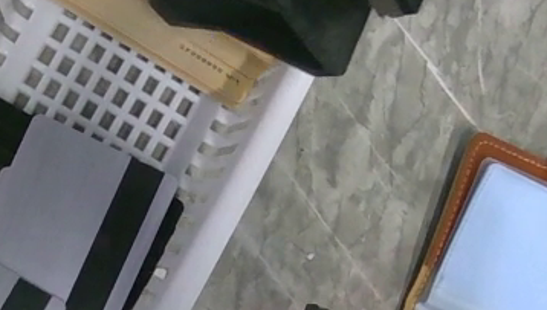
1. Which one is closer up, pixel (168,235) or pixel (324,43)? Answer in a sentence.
Pixel (324,43) is in front.
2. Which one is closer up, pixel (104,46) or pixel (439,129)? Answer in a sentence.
Pixel (104,46) is in front.
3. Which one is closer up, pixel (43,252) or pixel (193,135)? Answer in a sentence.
Pixel (43,252) is in front.
